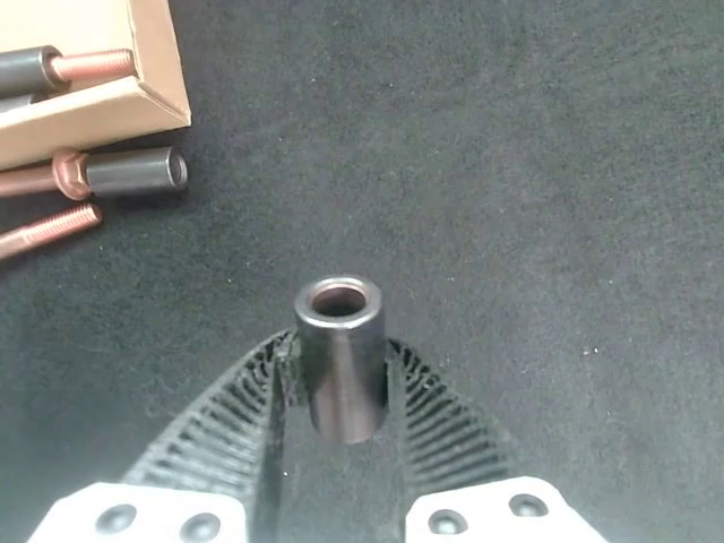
The actual distance between the grey sleeve at (341, 352) and point (298, 265) is close to 11cm.
Point (298, 265) lies at roughly 21cm from the camera.
The camera depth at the grey sleeve at (341, 352) is 11cm.
